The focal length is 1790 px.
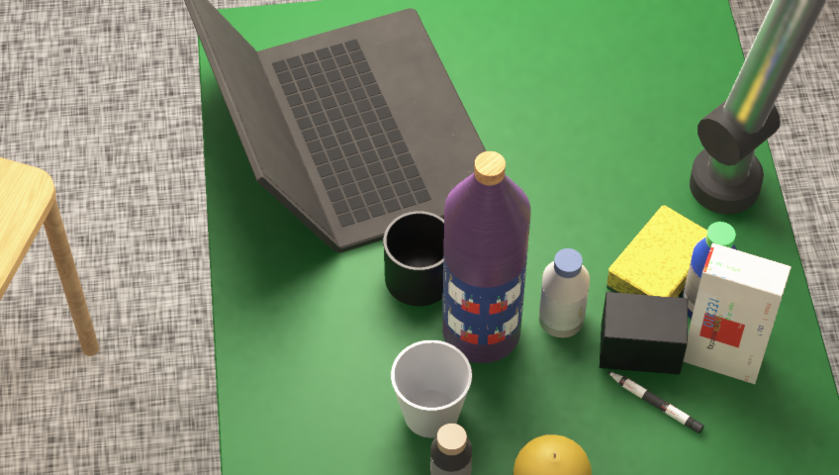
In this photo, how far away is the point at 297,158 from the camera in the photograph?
6.878 feet

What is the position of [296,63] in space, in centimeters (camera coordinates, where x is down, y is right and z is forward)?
(-21.5, -15.2, 220.7)

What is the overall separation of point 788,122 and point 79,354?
131.7 centimetres

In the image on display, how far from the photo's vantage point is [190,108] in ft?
10.622

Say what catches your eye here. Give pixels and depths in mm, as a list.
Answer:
- bottle (451,451): 1821 mm
- cup (430,385): 1949 mm

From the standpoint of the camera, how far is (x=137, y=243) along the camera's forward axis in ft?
10.072

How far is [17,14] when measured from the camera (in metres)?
3.366

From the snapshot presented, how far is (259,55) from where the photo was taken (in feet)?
7.268

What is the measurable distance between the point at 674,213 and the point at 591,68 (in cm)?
26.2

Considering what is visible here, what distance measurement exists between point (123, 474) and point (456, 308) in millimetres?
1088

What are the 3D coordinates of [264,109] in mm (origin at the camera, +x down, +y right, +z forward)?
(-149, -180, 2078)

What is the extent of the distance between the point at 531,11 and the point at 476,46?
0.092 meters

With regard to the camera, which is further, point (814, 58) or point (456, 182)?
point (814, 58)

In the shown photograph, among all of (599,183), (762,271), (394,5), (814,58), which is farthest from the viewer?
(814,58)

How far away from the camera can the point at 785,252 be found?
206.2 cm

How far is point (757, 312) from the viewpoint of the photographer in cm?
185.2

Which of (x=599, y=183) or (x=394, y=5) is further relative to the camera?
(x=394, y=5)

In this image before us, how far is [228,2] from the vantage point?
338.2 centimetres
